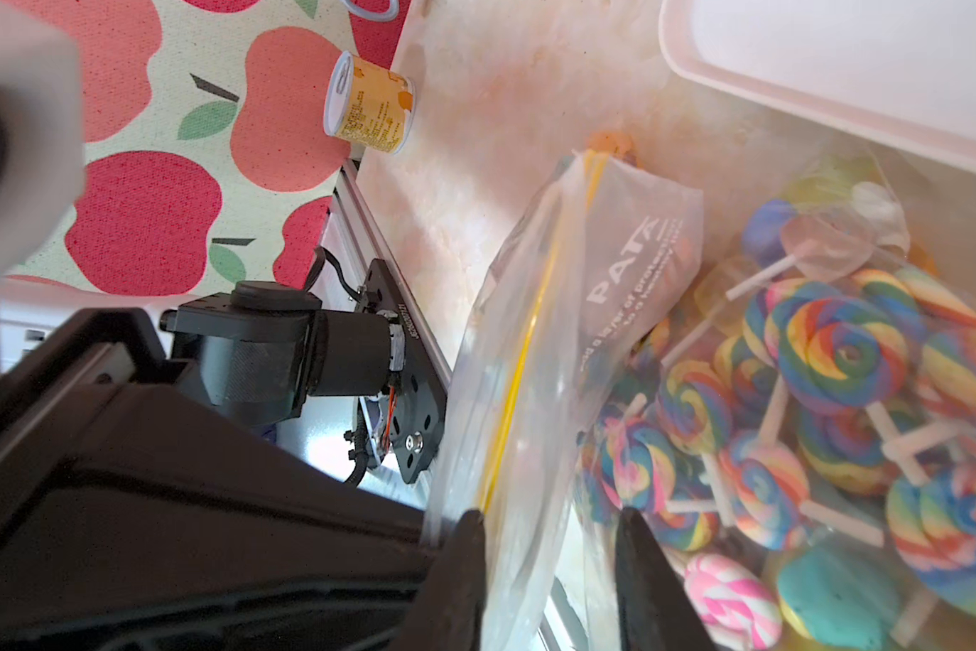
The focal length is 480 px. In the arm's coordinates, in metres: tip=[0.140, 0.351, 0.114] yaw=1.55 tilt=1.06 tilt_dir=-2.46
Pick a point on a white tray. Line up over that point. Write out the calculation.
White tray: pixel (974, 9)
Where the gripper would land: (698, 506)
Offset right in the image: about 0.073 m
Offset up in the image: about 0.128 m
Image right, in the arm's axes = (cos(yaw), sin(yaw)) = (cos(1.55), sin(1.55)) = (0.021, 1.000)
Image up, in the arm's axes = (-sin(yaw), cos(yaw)) = (-1.000, 0.021)
Move = offset right * image right + offset up * image up = 0.073 * (0.021, 1.000) + 0.128 * (-1.000, 0.021) = (-0.126, 0.076) m
New position = tip + move = (0.140, 0.351) + (-0.126, 0.076) = (0.014, 0.427) m
Length of the move = sqrt((-0.126)^2 + 0.076^2) = 0.147 m
Already lined up (within 0.02 m)? 0.147 >= 0.02, so no
